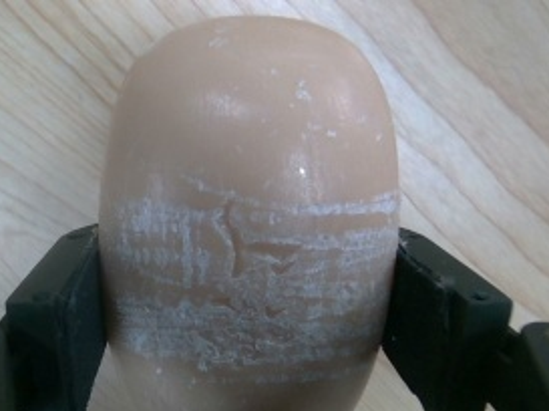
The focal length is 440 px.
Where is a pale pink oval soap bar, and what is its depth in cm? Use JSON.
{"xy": [248, 202], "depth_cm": 6.6}
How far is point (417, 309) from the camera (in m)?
0.079
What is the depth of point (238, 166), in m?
0.065
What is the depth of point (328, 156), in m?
0.067
